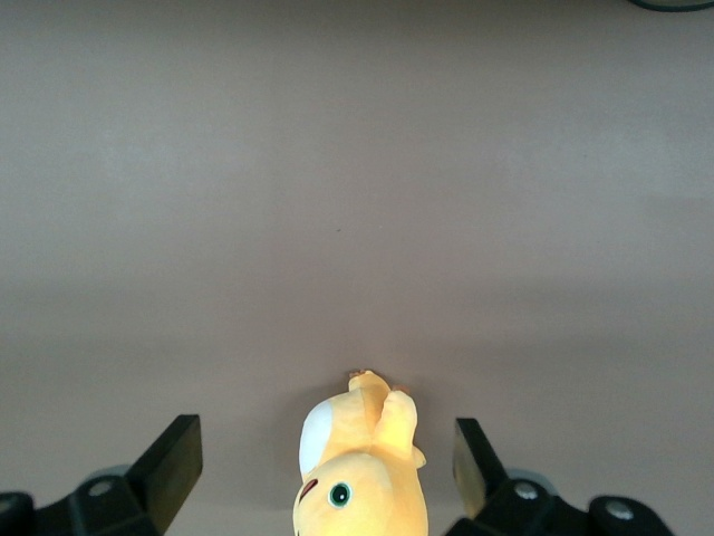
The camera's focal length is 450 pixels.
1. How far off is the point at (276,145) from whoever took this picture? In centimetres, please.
That's 52 centimetres.
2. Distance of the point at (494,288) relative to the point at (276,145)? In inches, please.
It comes to 12 inches.
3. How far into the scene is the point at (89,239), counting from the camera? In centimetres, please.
54 centimetres.
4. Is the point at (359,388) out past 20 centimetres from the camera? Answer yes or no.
yes
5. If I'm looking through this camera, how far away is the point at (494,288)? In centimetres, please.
I'd estimate 54 centimetres.
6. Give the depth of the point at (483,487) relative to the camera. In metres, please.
Around 0.11 metres.
